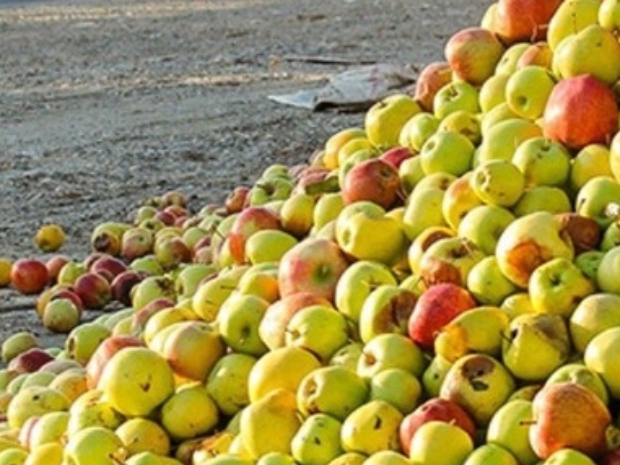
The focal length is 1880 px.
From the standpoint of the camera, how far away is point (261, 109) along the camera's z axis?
397 inches

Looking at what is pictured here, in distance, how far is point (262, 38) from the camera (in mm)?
14445

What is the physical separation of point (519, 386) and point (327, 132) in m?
6.45

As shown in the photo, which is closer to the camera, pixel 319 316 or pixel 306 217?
pixel 319 316

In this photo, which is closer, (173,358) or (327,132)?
(173,358)

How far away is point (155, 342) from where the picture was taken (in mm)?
3389

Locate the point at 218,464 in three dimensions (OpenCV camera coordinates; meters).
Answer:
(-0.14, 0.35, 2.90)

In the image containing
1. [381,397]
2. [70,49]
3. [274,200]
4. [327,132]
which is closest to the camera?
[381,397]

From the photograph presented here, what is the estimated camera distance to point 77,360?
406 cm

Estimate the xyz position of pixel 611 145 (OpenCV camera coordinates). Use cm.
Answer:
(53, -15, 327)

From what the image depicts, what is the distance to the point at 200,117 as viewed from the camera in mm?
9881

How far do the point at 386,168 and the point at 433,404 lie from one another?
0.84 m

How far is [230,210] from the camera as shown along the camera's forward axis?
213 inches

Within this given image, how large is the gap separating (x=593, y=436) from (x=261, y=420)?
0.56 metres

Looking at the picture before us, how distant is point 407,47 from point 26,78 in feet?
9.53

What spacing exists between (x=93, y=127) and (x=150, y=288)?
526 centimetres

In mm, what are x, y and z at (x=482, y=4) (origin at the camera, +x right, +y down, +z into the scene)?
(1642, -2175, 17788)

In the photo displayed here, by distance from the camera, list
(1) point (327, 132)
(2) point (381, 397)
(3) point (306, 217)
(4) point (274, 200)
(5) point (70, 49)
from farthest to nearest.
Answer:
(5) point (70, 49), (1) point (327, 132), (4) point (274, 200), (3) point (306, 217), (2) point (381, 397)

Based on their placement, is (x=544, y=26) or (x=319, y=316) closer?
(x=319, y=316)

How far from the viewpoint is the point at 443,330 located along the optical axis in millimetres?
2976

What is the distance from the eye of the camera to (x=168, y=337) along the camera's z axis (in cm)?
334

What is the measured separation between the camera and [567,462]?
2641 mm

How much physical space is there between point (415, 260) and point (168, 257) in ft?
7.51
